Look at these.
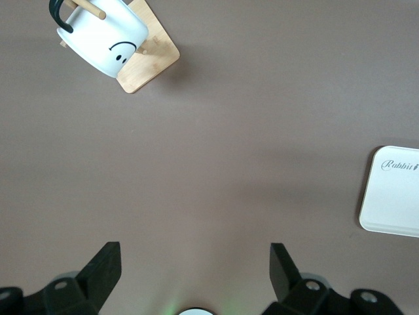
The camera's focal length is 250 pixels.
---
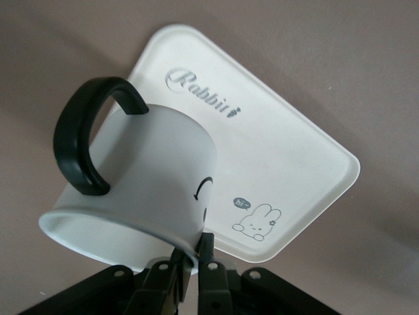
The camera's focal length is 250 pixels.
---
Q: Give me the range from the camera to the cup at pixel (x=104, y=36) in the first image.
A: 12.6 in.
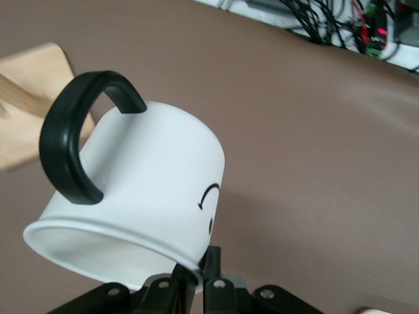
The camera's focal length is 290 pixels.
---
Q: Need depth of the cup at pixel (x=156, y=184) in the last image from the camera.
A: 5.1 in.
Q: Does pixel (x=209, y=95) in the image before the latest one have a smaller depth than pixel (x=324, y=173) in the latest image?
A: Yes.
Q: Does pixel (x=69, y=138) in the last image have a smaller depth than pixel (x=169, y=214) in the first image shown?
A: Yes.
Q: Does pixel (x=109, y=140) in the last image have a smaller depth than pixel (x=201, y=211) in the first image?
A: Yes.
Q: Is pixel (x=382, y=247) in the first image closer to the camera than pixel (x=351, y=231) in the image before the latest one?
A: No.
